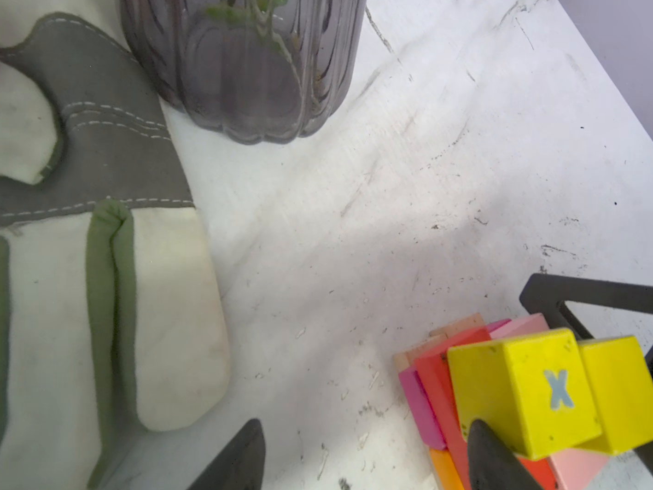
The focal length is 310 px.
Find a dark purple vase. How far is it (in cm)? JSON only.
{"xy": [247, 62], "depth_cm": 12.2}
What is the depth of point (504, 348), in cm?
8.8
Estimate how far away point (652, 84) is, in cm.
37.5
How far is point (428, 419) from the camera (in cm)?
12.3
